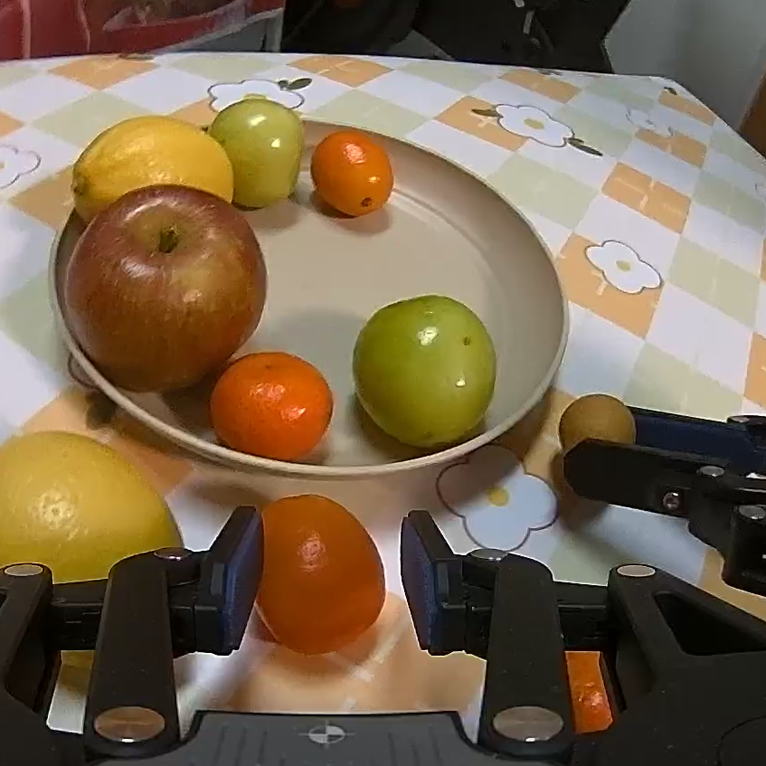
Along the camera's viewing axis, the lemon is 22.6 centimetres out.
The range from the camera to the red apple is 18.7 centimetres.
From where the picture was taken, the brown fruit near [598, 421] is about 20.6 centimetres away.
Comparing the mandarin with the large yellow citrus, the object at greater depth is the mandarin.
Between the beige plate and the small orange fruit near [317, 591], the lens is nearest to the small orange fruit.
